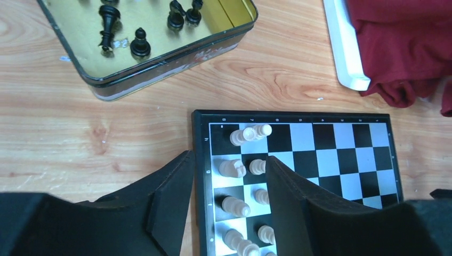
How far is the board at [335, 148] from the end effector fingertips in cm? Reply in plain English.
About 19 cm straight-line.
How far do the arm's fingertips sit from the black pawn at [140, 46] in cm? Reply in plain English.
Looks like 15 cm.
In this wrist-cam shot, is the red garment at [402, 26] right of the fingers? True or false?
True
